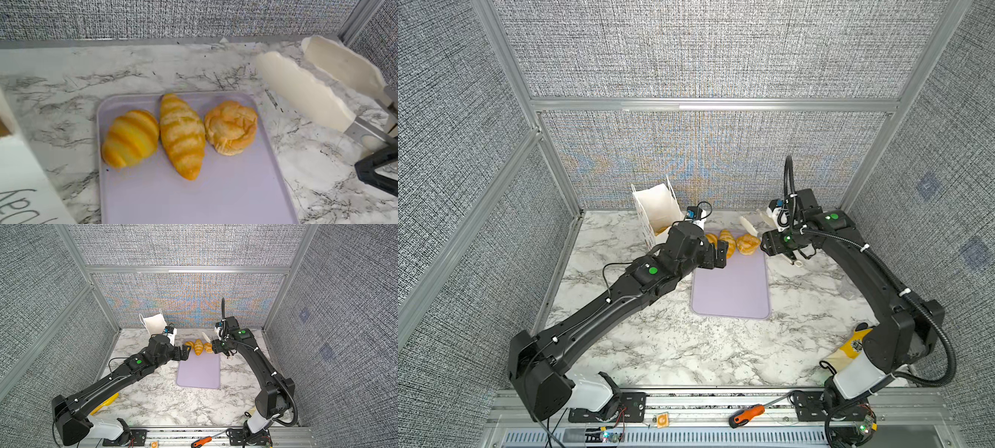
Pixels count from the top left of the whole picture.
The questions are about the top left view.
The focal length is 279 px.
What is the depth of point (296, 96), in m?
0.230
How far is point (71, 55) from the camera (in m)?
0.467
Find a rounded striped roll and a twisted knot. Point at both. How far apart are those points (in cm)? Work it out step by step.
Rounded striped roll: pixel (131, 138), depth ≈ 37.3 cm
Twisted knot: pixel (231, 133), depth ≈ 42.5 cm
Difference in the image plane ≈ 13.4 cm
Depth difference = 42.5 - 37.3 = 5.2 cm
Straight-line distance = √(difference in the image plane² + depth difference²) = √(13.4² + 5.2²) = 14.4 cm
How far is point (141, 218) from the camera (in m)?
0.367
